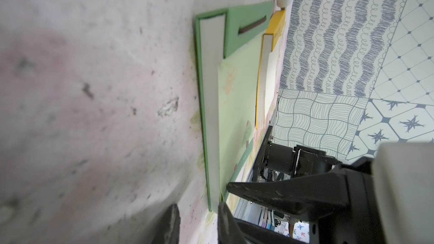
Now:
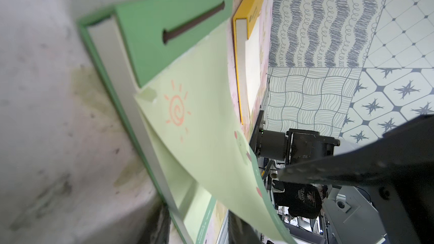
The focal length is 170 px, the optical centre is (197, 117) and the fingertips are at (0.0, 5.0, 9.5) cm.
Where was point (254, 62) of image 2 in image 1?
[272, 74]
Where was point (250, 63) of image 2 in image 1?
[269, 74]
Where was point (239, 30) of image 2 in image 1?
[266, 43]
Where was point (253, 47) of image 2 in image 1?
[274, 60]
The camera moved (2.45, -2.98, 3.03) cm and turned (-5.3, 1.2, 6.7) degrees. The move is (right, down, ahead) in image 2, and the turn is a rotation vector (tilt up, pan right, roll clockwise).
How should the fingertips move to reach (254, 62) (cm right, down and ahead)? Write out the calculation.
Match in image 1: (272, 74)
Lens distortion: small
With the camera's turn undone = (272, 74) rotated by (5.3, -1.2, -6.7) degrees = (263, 49)
Disparity in y = 49 - 62 = -13 px
Pixels from centre = 49 - 117 = -68 px
Depth = (focal length * move down - pixels from centre * move ahead) / disparity = (170 * (-2.98) - (-68) * 3.03) / (-13) = (-506.6 - (-206.04)) / (-13) = -300.56 / (-13) = 23.1 cm
Right of the camera ~ 7.7 cm
Down from the camera ~ -7.1 cm
Offset = (right, down, depth) - fingertips = (7.7, -7.1, 23.1) - (0.0, 5.0, 9.5) = (7.7, -12.1, 13.6) cm
Between the fingers? no
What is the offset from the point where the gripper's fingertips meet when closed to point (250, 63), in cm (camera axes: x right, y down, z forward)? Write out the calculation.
Match in image 1: (269, 74)
Lens distortion: small
With the camera's turn undone = (269, 74) rotated by (5.3, -1.2, -6.7) degrees = (260, 49)
Disparity in y = 49 - 63 = -14 px
Pixels from centre = 49 - 117 = -68 px
Depth = (focal length * move down - pixels from centre * move ahead) / disparity = (170 * (-2.98) - (-68) * 3.03) / (-14) = (-506.6 - (-206.04)) / (-14) = -300.56 / (-14) = 21.5 cm
Right of the camera ~ 6.7 cm
Down from the camera ~ -6.4 cm
Offset = (right, down, depth) - fingertips = (6.7, -6.4, 21.5) - (0.0, 5.0, 9.5) = (6.7, -11.4, 12.0) cm
Between the fingers? no
